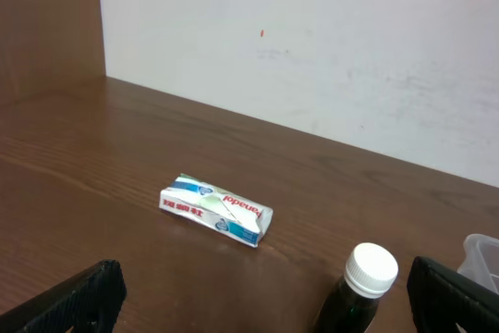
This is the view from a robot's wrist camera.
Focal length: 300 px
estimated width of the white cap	3 cm.
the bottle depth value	19 cm.
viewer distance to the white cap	18 cm.
